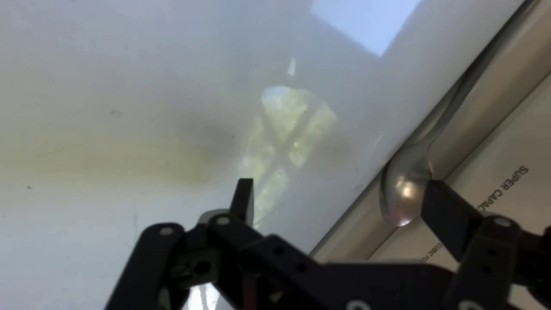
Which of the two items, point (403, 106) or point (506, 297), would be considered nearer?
point (506, 297)

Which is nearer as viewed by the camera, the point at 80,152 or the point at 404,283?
the point at 404,283

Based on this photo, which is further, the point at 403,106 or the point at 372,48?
the point at 403,106

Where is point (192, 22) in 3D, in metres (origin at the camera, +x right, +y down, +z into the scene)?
(-0.035, -0.054, 0.128)

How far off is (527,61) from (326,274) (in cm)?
17.0

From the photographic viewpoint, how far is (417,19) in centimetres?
14.8

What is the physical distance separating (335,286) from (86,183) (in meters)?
0.140

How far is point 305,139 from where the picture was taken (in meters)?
0.172

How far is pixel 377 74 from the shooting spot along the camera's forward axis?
160 mm

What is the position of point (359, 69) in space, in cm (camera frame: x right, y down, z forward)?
(4.0, -4.3, 15.6)

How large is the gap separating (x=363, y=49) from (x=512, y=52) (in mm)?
85

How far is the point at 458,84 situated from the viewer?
0.177 m

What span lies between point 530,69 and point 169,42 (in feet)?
0.607

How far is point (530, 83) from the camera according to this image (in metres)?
0.174

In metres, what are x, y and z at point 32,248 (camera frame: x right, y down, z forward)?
(-0.137, 0.051, 0.176)

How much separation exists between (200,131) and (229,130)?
1.4cm

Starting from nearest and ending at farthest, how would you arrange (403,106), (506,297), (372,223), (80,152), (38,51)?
(506,297) → (38,51) → (80,152) → (403,106) → (372,223)

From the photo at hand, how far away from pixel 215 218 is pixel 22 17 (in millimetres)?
101

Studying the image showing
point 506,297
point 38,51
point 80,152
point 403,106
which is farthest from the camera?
point 403,106

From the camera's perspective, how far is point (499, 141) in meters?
0.177

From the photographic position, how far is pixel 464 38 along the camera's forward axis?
6.28 inches

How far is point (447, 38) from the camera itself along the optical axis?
6.20 inches

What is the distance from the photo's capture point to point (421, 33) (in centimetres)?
15.2
